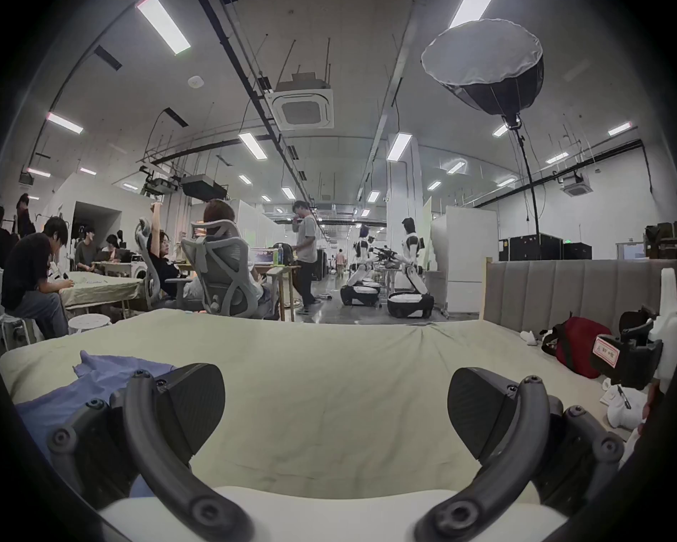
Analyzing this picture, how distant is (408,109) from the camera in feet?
13.628

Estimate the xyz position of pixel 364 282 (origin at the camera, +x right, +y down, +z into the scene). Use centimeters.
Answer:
(55.2, 24.2, 434.0)

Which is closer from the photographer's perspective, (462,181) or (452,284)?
(452,284)

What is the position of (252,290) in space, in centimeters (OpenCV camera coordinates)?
(-56.1, 12.5, 125.5)

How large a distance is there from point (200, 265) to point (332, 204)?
7.699 metres

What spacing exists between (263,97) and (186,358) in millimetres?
3835

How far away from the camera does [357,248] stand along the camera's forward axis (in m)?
3.879

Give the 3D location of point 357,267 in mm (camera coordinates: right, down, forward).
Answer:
(366, -74, 3995)

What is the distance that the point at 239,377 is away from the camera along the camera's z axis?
446 mm

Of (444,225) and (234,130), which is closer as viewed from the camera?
(444,225)

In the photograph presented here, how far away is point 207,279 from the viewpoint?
45.24 inches

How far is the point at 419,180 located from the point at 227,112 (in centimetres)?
608.4

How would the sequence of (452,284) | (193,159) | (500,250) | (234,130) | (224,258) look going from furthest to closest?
1. (193,159)
2. (234,130)
3. (500,250)
4. (452,284)
5. (224,258)

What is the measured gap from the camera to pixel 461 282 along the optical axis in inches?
114.20

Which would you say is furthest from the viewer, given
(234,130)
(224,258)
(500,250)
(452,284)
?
(234,130)

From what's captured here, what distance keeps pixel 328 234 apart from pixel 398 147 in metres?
4.437

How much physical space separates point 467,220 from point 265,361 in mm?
3433

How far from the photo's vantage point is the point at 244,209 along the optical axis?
636.9 cm

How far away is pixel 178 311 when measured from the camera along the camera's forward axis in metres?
0.962

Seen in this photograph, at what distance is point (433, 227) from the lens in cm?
365.9

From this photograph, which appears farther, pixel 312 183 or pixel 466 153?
pixel 312 183

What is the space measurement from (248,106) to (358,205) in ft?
18.201

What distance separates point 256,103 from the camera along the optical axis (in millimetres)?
2631
